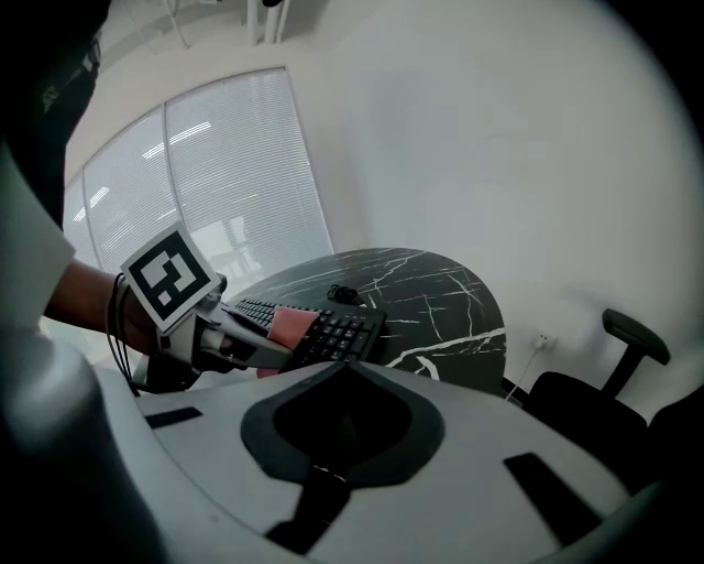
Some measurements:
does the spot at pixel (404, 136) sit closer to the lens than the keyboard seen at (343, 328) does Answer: No
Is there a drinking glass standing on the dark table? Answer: No, there is no drinking glass on the table.
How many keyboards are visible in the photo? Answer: One keyboard
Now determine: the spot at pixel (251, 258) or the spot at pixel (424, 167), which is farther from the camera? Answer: It's the spot at pixel (251, 258).
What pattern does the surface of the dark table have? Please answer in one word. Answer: Marbled
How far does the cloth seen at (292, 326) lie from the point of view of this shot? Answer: It's about 19.9 cm away.
